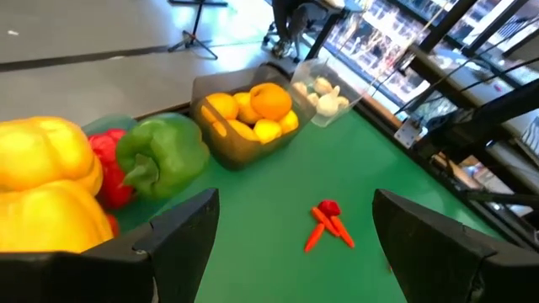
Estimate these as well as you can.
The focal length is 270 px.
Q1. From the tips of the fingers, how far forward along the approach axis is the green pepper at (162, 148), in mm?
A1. The green pepper at (162, 148) is 123mm ahead.

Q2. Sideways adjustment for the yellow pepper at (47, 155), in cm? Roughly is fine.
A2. About 18cm left.

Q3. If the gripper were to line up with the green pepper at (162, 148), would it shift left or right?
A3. Left, judging by the image.

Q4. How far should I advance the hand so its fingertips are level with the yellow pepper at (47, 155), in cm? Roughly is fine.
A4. About 9cm.

